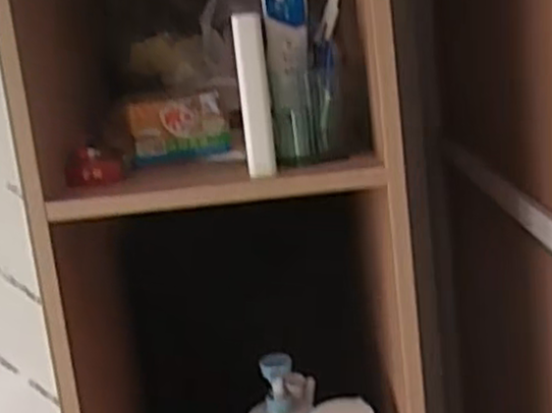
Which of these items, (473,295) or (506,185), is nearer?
(506,185)

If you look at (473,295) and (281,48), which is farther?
(473,295)

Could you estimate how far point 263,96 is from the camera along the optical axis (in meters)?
0.714

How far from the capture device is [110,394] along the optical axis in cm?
83.6

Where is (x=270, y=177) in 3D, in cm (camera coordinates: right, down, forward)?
(-0.6, -2.9, 73.6)

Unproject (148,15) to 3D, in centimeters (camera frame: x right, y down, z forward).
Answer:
(-17.4, -26.0, 101.4)

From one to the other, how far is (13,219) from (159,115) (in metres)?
0.210

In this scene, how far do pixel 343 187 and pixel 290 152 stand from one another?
64mm

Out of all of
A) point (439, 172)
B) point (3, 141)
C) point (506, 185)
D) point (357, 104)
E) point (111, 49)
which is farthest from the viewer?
point (439, 172)

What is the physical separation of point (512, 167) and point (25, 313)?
1.831 ft

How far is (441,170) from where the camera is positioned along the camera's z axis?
133.6 cm

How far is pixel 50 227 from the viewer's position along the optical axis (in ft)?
2.316

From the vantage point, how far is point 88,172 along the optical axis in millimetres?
786

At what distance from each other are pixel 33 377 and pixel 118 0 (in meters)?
0.527

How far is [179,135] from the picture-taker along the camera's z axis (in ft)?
2.797

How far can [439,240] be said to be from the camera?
1.393 meters

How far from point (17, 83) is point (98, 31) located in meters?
0.356

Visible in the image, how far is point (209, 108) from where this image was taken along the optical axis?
2.839ft

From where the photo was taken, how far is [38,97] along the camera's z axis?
70.8cm

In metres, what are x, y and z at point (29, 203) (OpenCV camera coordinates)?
(-0.234, -0.003, 0.710)

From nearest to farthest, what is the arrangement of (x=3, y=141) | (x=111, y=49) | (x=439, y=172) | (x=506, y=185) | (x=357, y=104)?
(x=3, y=141), (x=357, y=104), (x=506, y=185), (x=111, y=49), (x=439, y=172)

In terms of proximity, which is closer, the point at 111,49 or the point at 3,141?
the point at 3,141

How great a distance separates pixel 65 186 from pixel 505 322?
0.927m
